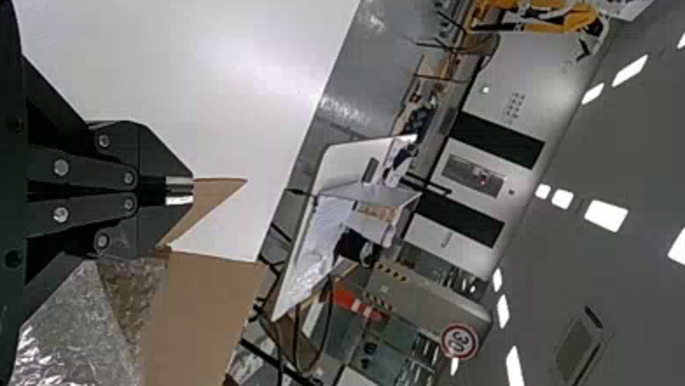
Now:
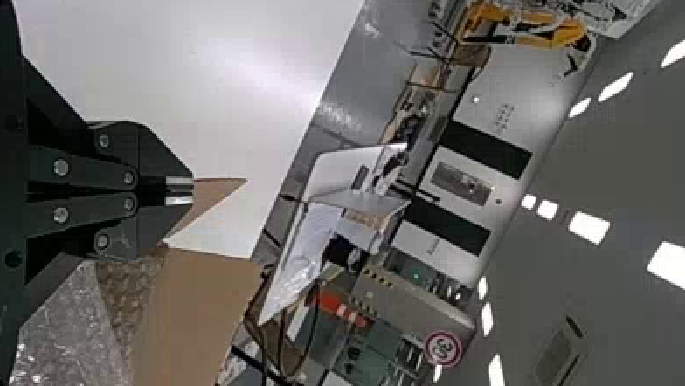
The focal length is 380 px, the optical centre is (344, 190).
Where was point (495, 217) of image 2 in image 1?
[508, 208]
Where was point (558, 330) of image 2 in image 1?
[576, 321]
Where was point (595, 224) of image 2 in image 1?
[612, 212]
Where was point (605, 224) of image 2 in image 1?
[623, 211]
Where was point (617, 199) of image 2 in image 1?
[635, 186]
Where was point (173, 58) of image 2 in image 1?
[170, 43]
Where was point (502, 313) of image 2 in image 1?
[518, 305]
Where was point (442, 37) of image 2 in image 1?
[449, 27]
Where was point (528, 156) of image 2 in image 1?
[541, 145]
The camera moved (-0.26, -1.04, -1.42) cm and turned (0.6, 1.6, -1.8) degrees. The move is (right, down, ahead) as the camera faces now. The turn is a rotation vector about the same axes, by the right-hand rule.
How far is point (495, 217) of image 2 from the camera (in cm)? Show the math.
In image 1: (508, 208)
Lens distortion: small
Without the rotation = (508, 208) rotated by (-0.6, -1.6, 1.8) degrees = (495, 217)
Disparity in x = 495 - 495 = 0 px, too small to triangulate
Estimated depth ~ 977.4 cm
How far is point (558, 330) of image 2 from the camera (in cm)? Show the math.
In image 1: (576, 321)
Lens distortion: small
Without the rotation = (576, 321) rotated by (-0.6, -1.6, 1.8) degrees = (558, 330)
Disparity in x = 558 - 558 = 0 px, too small to triangulate
Estimated depth ~ 403.7 cm
